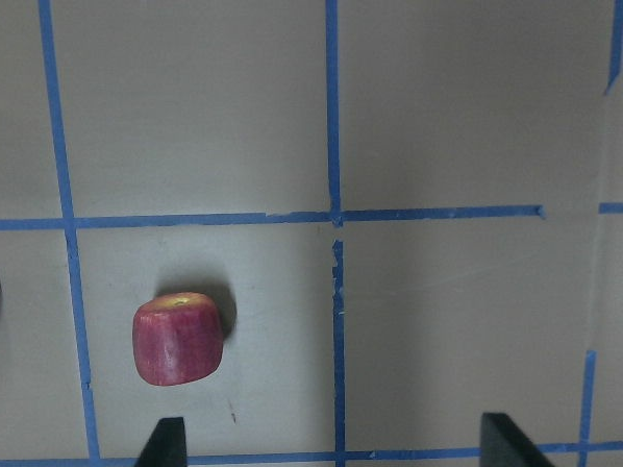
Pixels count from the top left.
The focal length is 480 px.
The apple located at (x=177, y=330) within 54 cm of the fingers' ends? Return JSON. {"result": true}
